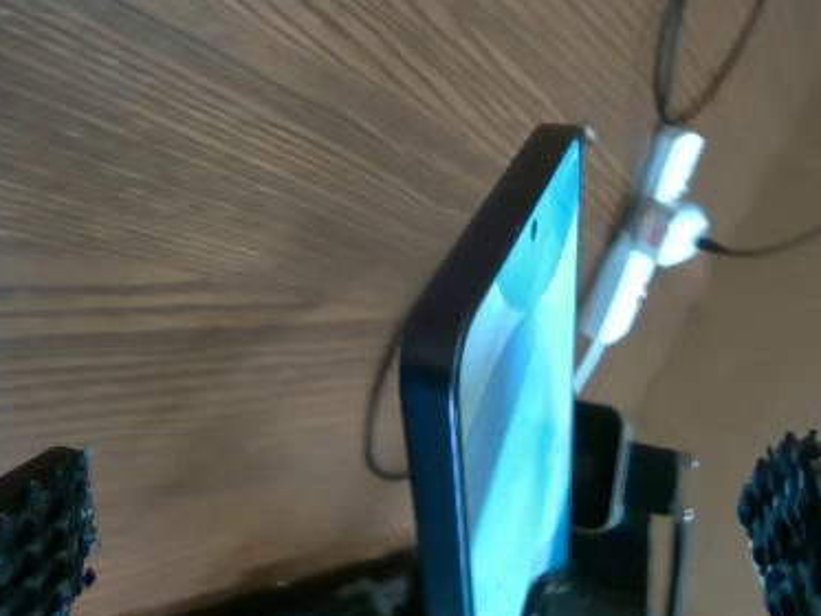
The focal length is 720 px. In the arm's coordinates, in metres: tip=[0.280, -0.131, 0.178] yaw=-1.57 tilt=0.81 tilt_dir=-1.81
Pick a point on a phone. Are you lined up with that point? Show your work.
Phone: at (491, 324)
Spot straight below the gripper: (395, 487)
Offset right in the picture ≈ 0.019 m
Offset up in the picture ≈ 0.017 m
Picture right, in the arm's axes = (cos(yaw), sin(yaw)) = (cos(-1.57), sin(-1.57)) = (0.001, -1.000)
Picture up, in the arm's axes = (-sin(yaw), cos(yaw)) = (1.000, 0.001)
Move = offset right × picture right + offset up × picture up = 0.019 × (0.001, -1.000) + 0.017 × (1.000, 0.001) = (0.017, -0.019) m
New position = tip + move = (0.280, -0.131) + (0.017, -0.019) = (0.297, -0.150) m
Distance to move = √(0.017² + (-0.019)²) = 0.025 m
Lined up (within 0.02 m)? 0.025 ≥ 0.02, so no
